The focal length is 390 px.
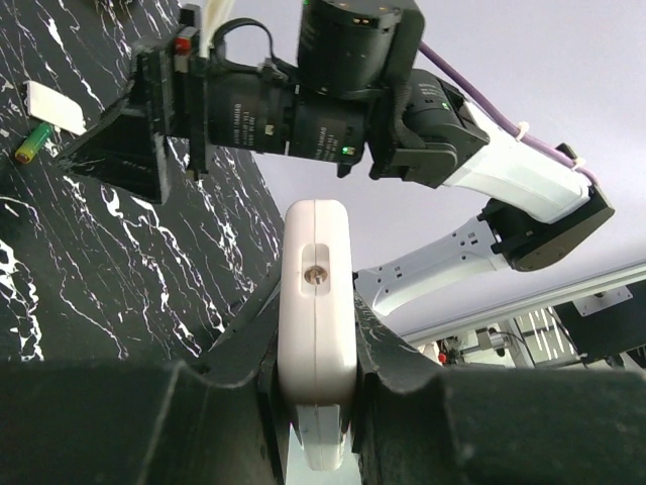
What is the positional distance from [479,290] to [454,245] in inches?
17.76

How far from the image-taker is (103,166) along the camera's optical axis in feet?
0.865

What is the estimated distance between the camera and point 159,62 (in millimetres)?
211

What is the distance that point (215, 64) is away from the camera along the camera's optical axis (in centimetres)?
25.4

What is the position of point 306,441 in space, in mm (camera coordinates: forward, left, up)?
(104, 5, -51)

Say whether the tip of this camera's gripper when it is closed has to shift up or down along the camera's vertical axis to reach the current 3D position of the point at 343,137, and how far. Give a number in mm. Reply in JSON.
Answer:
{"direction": "up", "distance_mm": 95}

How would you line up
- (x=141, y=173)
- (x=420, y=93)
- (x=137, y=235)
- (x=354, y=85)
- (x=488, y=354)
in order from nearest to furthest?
(x=354, y=85) < (x=141, y=173) < (x=420, y=93) < (x=137, y=235) < (x=488, y=354)

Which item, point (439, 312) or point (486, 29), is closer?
point (486, 29)

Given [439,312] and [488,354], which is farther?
[488,354]

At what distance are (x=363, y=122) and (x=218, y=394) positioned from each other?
25.3 centimetres

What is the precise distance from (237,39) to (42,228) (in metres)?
0.627

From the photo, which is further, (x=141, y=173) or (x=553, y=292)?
(x=553, y=292)

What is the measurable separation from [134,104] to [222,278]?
1.010 ft

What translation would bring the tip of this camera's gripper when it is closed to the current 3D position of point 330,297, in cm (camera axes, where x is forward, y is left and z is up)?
(-6.1, -0.3, 0.8)

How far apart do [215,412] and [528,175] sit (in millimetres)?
370

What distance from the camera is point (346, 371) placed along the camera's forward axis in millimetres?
80

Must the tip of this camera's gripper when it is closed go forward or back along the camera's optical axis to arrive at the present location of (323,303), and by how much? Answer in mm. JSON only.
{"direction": "back", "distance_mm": 62}

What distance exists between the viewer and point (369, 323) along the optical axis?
0.105 metres

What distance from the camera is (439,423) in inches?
1.47

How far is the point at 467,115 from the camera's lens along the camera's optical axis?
0.991 feet

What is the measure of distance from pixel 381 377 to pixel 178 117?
0.237 m

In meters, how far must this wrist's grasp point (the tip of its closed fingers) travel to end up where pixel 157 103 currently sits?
0.158

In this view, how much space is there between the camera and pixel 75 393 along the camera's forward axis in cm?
3.2

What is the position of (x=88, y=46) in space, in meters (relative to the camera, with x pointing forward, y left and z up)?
(0.424, 0.257, 0.217)

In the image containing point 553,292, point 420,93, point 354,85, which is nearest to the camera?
point 354,85

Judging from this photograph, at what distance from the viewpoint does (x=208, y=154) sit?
0.277 m

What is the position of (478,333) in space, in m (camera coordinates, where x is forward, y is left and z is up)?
(1.122, -0.442, -0.251)
